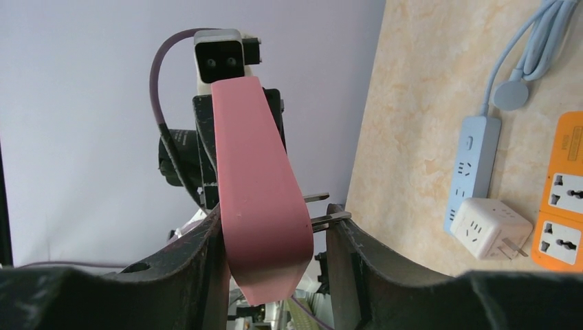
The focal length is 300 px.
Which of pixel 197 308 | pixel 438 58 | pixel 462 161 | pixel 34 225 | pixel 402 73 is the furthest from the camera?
pixel 34 225

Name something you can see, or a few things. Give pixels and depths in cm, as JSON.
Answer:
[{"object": "blue power strip", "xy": [471, 161], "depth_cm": 40.7}]

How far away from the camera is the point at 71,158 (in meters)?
0.784

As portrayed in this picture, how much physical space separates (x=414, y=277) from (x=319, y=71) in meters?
0.815

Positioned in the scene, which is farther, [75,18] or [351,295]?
[75,18]

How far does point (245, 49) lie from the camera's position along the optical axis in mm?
266

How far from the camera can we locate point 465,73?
1.527ft

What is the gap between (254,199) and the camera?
107 millimetres

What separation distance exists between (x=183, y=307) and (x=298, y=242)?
0.045 metres

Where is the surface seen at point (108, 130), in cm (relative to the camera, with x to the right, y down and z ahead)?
(-48.4, -9.7, 77.8)

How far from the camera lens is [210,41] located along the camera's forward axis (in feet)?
0.830

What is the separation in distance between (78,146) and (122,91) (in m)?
0.194

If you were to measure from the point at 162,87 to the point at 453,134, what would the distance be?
68.1 centimetres

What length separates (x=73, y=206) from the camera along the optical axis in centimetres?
82.2

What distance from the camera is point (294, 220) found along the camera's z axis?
0.333ft

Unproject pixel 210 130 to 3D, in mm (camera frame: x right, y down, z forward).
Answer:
(-65, -29, 240)

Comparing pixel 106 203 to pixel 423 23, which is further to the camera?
pixel 106 203

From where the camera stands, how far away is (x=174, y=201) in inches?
34.06
